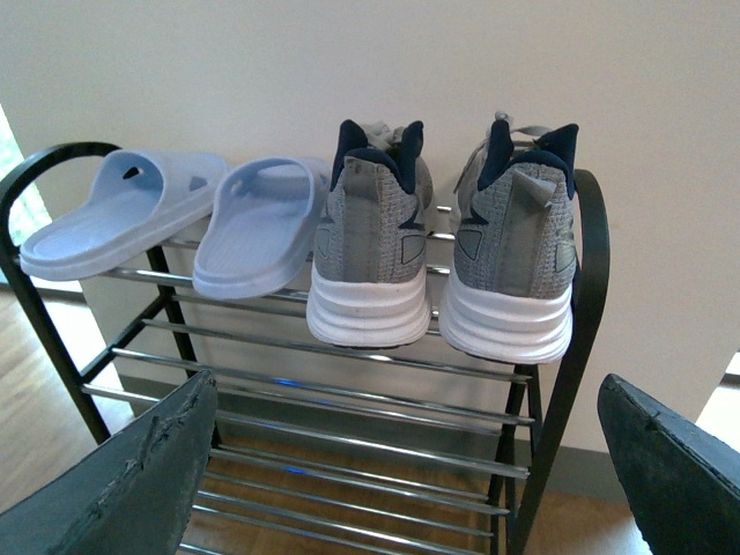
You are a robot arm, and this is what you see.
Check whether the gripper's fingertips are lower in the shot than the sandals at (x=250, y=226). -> yes
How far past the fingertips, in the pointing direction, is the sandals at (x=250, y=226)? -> 11.5 inches
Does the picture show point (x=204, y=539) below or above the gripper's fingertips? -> below
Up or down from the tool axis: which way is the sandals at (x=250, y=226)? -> down
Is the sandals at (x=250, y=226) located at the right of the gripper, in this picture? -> no
